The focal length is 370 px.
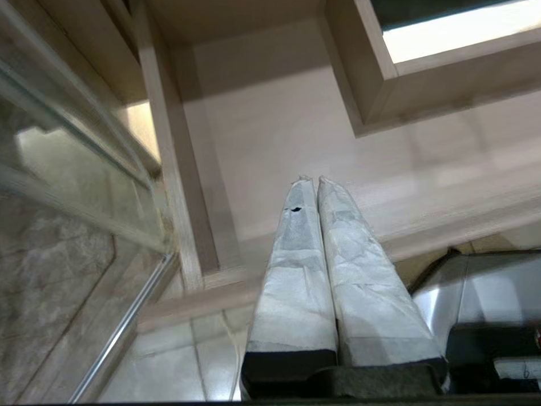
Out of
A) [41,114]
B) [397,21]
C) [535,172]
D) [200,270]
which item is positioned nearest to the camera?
[200,270]

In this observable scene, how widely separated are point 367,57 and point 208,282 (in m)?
0.325

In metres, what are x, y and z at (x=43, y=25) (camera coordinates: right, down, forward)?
(-0.248, -0.194, 0.409)

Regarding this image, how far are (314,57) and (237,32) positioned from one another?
124 millimetres

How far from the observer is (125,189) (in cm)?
63.0

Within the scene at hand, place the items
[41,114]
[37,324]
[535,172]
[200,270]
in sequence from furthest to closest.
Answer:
[37,324], [535,172], [41,114], [200,270]

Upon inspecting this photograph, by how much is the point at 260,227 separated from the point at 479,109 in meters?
0.363

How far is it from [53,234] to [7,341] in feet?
0.697

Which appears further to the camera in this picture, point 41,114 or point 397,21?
point 397,21

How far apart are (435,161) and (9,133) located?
0.506 metres

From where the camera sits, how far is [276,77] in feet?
1.800

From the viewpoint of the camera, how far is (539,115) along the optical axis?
1.703 ft

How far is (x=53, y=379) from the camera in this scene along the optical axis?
2.228 feet

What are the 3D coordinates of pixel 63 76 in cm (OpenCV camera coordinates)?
(-24.7, -15.0, 44.4)

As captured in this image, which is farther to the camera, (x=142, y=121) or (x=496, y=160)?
(x=142, y=121)

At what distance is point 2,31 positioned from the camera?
0.366 meters

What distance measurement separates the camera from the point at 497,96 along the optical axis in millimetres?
527

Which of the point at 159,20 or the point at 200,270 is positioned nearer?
the point at 200,270

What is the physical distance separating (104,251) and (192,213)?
0.428 metres

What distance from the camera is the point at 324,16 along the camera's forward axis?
56.4cm

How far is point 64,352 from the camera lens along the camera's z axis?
69.0cm

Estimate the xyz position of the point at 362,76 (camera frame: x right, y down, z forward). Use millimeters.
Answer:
(122, -166, 482)

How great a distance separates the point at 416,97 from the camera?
483mm
